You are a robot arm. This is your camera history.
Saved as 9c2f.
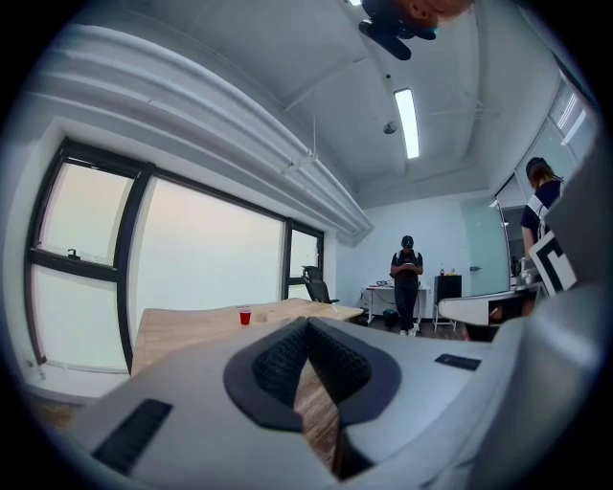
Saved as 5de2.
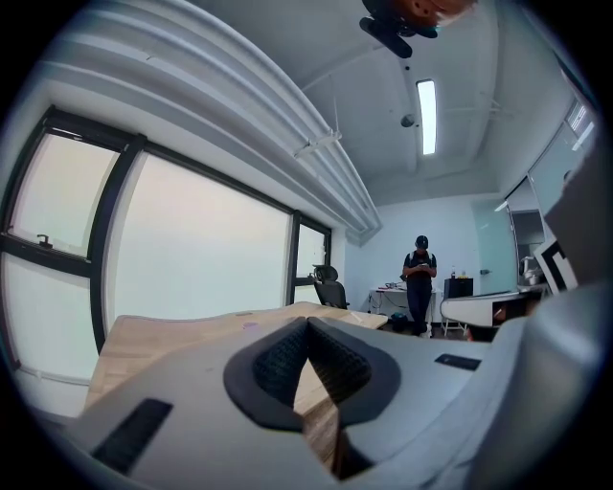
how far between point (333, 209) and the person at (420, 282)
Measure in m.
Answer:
1.65
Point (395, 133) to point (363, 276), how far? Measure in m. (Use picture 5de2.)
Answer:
2.84
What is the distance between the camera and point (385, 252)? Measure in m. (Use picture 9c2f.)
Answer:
2.90
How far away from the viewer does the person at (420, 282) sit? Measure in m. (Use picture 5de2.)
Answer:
1.68
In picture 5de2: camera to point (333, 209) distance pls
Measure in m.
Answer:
2.09
